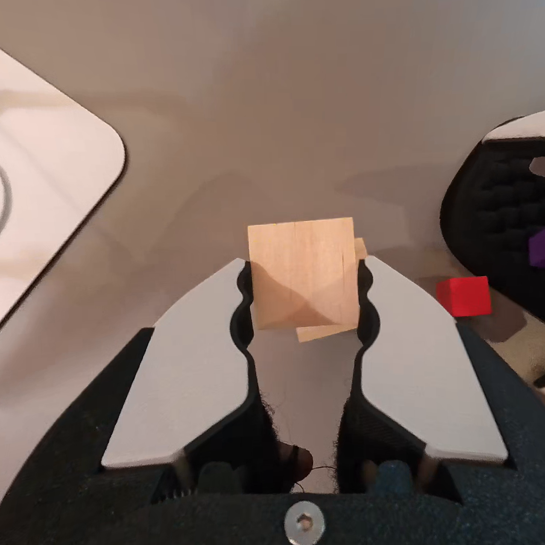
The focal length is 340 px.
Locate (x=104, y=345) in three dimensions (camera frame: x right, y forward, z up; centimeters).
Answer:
(-11.5, 25.2, -5.2)

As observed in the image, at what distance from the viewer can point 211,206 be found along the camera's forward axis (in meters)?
0.261

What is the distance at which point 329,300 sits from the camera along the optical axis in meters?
0.123

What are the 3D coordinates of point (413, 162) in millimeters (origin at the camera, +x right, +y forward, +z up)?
(108, 251, 82)

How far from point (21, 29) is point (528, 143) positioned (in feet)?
1.200

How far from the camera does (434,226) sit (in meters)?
0.243

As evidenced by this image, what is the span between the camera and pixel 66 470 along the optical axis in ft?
0.208

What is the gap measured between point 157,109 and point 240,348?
0.245 metres

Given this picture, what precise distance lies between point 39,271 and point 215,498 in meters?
0.261

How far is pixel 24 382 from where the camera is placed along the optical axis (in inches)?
9.97

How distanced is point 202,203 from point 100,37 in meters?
0.158

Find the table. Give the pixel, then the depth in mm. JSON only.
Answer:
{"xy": [251, 51], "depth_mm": 277}

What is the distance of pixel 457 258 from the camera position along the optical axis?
235 millimetres

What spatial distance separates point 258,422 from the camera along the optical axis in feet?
0.245

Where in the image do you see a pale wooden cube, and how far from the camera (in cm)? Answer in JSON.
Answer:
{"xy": [302, 273], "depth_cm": 12.4}

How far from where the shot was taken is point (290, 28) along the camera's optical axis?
277 mm
